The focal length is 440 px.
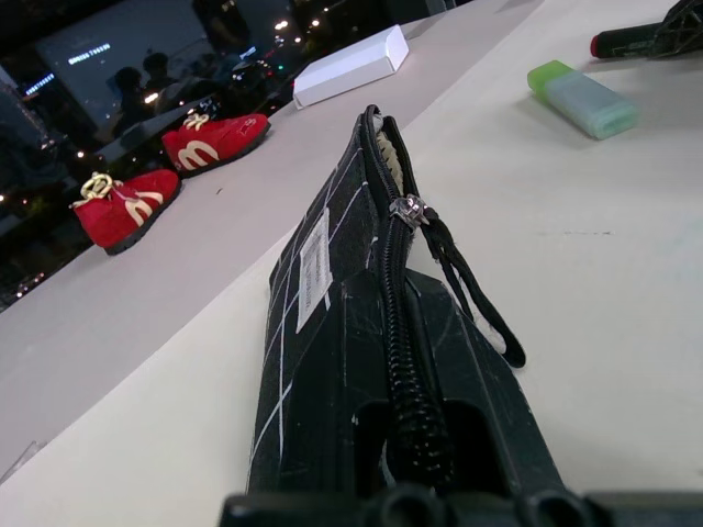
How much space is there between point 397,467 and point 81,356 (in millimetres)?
363

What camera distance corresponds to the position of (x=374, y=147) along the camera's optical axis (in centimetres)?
15.9

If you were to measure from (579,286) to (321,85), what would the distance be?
0.567 m

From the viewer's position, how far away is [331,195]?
17.8 centimetres

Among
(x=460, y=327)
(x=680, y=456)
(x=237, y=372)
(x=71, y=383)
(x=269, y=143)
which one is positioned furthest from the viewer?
(x=269, y=143)

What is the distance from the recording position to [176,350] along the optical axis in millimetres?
281

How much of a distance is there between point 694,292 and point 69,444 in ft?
1.055

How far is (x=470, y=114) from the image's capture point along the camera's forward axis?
0.354 m

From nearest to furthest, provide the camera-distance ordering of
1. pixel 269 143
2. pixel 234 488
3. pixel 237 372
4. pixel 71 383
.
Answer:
pixel 234 488, pixel 237 372, pixel 71 383, pixel 269 143

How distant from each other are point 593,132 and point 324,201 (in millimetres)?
171

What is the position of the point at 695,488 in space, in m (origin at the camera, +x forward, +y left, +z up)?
(0.109, -0.089, -0.058)

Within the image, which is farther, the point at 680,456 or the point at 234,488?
the point at 234,488

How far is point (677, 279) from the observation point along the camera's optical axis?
155 mm

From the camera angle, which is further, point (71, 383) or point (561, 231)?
point (71, 383)

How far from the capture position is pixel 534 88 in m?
0.317

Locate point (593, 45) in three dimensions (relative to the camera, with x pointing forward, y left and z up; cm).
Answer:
(32.4, -18.5, 16.4)

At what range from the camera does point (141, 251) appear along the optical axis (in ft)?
1.636

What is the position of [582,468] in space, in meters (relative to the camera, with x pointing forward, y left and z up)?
(0.123, -0.068, -0.060)

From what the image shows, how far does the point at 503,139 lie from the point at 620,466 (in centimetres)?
22.8

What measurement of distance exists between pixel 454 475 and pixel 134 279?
1.436 feet

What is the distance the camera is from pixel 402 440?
6.2 cm

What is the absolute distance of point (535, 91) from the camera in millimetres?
316

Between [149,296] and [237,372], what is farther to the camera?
[149,296]
